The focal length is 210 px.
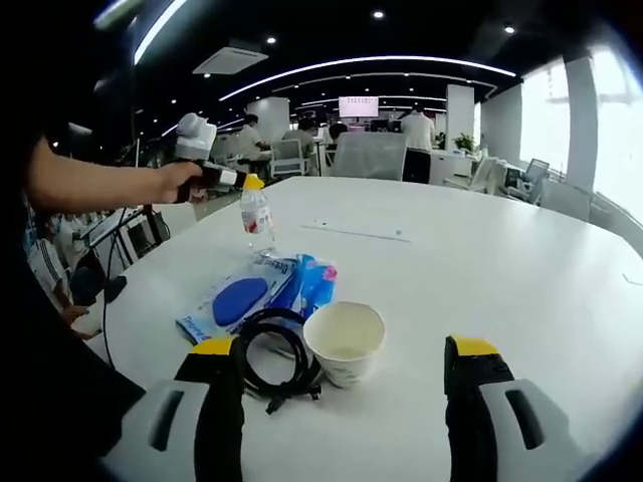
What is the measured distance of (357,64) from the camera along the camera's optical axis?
3.462 m

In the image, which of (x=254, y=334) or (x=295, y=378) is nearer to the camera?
(x=295, y=378)

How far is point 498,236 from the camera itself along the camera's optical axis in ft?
1.557

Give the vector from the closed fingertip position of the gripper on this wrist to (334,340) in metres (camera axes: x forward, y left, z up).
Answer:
(0.097, 0.015, -0.054)

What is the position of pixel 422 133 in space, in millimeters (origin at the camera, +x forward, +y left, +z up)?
(2116, -1000, 1318)

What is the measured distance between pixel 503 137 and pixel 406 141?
4.008 meters

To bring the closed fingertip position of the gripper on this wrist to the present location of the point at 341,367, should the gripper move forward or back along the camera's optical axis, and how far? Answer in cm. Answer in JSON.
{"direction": "forward", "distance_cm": 3.3}

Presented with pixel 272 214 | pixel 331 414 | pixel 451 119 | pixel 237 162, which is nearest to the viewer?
pixel 331 414

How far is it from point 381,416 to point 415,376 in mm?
64

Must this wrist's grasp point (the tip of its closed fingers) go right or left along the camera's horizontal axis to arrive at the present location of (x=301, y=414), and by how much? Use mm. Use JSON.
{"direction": "left", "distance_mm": 49}

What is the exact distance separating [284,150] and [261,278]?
290.7 centimetres

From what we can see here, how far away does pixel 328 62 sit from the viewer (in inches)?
124.16

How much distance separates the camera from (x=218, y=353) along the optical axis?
2.97 inches

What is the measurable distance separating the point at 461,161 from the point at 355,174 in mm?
2259

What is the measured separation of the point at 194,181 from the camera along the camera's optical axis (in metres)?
0.280

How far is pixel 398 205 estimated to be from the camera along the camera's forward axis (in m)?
0.695

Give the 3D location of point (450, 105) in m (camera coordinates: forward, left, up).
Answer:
(3.796, -2.735, 3.367)

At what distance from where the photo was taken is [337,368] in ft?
0.534

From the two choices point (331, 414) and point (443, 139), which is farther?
point (443, 139)

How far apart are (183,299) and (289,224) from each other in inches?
14.04

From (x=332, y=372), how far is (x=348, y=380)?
2.5cm

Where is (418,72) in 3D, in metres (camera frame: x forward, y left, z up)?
(3.415, -1.854, 3.952)

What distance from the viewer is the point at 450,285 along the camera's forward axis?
1.097 feet

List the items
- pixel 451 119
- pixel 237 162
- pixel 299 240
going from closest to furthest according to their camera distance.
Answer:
pixel 299 240 → pixel 237 162 → pixel 451 119

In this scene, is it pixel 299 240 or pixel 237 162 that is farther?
pixel 237 162

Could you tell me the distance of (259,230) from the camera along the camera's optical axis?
0.405 m

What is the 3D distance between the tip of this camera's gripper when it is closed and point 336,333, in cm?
10.4
